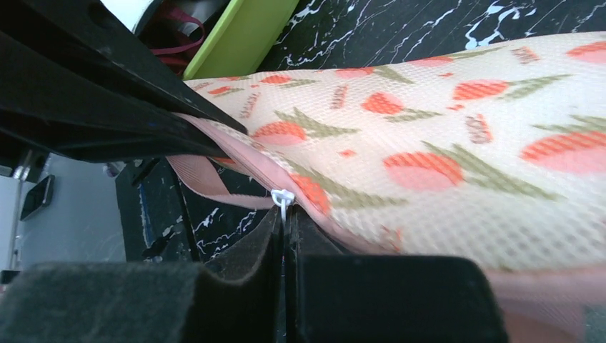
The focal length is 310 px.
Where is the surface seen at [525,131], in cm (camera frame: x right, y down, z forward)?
(8.1, -1.6, 11.2)

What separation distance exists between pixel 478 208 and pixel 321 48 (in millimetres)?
256

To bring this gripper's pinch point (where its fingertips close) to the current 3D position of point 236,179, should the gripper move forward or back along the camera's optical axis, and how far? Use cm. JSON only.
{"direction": "forward", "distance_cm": 17.9}

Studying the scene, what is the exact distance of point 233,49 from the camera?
30.9cm

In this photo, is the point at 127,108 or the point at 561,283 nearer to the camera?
the point at 561,283

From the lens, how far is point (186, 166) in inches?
6.34

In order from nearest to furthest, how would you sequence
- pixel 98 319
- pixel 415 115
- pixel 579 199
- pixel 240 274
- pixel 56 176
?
1. pixel 98 319
2. pixel 240 274
3. pixel 579 199
4. pixel 415 115
5. pixel 56 176

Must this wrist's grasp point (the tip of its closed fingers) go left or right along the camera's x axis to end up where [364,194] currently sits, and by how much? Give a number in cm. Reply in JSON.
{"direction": "right", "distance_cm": 3.1}

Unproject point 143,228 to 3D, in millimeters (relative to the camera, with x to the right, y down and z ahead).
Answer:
(-208, 70, 402)

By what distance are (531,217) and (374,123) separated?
2.86 inches

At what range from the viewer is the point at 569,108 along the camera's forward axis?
111 mm

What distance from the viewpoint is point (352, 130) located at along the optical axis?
14.4 centimetres

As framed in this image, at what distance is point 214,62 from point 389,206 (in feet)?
0.847

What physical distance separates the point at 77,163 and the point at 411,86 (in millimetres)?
697

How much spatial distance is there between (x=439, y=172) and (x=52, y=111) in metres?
0.129

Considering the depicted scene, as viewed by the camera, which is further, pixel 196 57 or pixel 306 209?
pixel 196 57

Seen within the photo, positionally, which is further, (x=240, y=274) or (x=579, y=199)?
(x=579, y=199)

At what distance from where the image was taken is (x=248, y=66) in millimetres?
340

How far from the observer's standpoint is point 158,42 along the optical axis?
0.982 ft

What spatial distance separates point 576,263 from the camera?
8.3cm

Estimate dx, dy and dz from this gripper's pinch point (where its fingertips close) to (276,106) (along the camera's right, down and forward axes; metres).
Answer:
(-0.007, -0.055, 0.024)

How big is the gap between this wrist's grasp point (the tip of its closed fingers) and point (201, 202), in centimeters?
23.1

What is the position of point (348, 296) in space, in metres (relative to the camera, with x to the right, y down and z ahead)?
(0.005, 0.013, 0.032)

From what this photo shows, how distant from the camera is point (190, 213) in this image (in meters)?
0.358

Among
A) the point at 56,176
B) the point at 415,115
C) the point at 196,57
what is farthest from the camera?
the point at 56,176

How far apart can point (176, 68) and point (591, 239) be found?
309mm

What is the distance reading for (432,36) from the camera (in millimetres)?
244
